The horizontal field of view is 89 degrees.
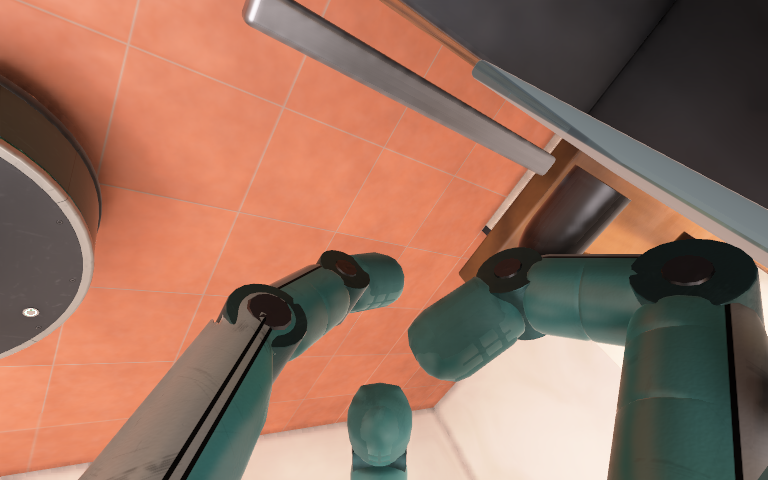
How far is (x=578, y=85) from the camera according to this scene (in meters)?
0.17

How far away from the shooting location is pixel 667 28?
0.528ft

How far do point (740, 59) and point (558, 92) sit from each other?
60 millimetres

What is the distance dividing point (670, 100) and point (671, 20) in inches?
1.37

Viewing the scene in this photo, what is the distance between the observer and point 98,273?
3.130 ft

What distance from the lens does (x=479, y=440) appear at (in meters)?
2.22

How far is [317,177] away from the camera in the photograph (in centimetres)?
104.8

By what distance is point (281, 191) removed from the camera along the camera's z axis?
102.8 centimetres

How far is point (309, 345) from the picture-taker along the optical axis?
0.10 m

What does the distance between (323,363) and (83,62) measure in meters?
1.29

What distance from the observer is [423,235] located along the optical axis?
138.8 cm

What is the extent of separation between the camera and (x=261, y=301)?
3.33 inches

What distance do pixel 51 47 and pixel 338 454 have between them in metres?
1.89

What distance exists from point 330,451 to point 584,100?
2.07 meters

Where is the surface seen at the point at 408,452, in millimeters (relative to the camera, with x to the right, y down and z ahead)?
(134, 1159, 2131)

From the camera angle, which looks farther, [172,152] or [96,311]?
[96,311]

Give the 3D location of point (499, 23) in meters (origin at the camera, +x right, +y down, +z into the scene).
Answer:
(0.040, -0.074, 0.134)

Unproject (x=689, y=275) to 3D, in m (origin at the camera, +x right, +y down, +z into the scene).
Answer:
(0.053, 0.006, 0.068)

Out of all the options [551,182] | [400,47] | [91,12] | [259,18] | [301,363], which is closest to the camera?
[259,18]

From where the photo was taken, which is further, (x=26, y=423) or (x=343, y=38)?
(x=26, y=423)

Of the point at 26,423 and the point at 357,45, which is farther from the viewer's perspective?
the point at 26,423

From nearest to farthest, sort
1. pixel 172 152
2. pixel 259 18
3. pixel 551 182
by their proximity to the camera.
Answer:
pixel 259 18 → pixel 551 182 → pixel 172 152

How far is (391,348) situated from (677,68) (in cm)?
174.1
